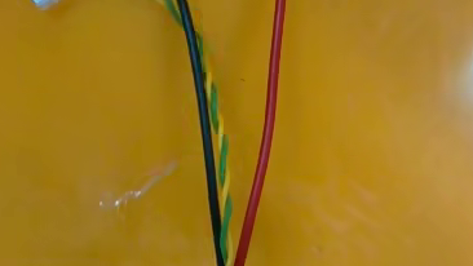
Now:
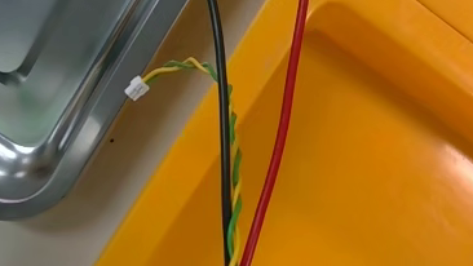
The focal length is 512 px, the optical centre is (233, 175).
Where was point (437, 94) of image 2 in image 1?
out of view
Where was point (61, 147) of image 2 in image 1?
out of view
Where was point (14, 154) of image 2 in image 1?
out of view
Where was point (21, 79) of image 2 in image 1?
out of view
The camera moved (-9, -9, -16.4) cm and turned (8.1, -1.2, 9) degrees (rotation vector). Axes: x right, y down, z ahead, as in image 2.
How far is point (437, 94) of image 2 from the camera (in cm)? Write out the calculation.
In image 1: out of view, so can't triangulate
Depth by eye ≈ 21.2 cm
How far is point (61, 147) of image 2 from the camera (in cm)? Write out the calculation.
In image 1: out of view, so can't triangulate
Depth by eye ≈ 24.5 cm
